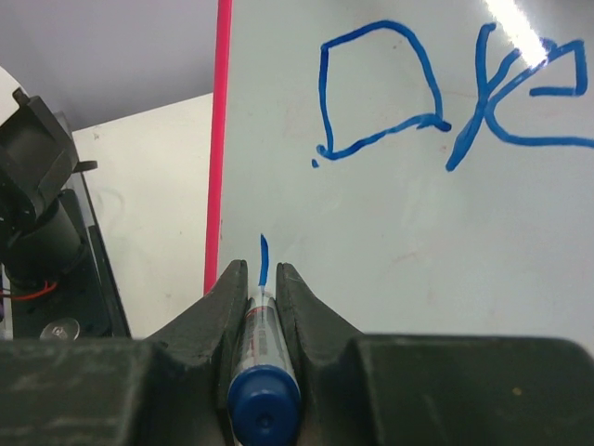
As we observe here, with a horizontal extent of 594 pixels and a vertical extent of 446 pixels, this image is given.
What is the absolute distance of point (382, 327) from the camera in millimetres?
168

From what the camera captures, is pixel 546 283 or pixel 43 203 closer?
pixel 546 283

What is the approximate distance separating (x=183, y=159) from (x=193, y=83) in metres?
0.208

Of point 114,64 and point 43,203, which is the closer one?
point 43,203

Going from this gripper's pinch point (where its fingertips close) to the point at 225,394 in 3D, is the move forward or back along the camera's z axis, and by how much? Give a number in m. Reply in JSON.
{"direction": "back", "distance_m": 0.080}

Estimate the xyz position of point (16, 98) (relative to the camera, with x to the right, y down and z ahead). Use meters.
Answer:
(-0.188, -0.084, 0.255)

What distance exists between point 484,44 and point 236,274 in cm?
11.7

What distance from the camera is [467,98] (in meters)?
0.148

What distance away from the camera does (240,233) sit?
167 millimetres

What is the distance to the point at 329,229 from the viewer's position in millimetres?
163

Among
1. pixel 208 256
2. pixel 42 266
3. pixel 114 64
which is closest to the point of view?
pixel 208 256

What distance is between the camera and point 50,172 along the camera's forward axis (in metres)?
0.277

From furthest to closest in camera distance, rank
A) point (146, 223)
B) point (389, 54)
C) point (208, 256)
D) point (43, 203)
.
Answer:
point (146, 223) → point (43, 203) → point (208, 256) → point (389, 54)

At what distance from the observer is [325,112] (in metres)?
0.154

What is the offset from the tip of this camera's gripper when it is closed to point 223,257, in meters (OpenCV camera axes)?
(-0.018, -0.003, 0.021)

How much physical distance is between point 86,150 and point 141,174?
97mm

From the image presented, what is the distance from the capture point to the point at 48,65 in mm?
499

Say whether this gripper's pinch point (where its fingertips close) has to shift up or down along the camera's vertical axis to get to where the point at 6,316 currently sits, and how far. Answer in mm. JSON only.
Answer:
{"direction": "down", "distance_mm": 56}

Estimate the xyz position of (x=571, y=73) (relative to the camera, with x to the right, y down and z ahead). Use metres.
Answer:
(0.093, -0.051, 0.143)

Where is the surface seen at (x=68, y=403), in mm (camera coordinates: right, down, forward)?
(-17, 14, 29)

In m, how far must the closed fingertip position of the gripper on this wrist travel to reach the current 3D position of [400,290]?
0.057

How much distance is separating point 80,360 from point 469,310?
15.7 centimetres

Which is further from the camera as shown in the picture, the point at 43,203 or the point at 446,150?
the point at 43,203

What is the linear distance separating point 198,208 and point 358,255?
0.274 meters

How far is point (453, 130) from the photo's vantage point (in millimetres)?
150

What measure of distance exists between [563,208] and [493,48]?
6.2 cm

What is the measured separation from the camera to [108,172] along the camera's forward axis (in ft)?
1.448
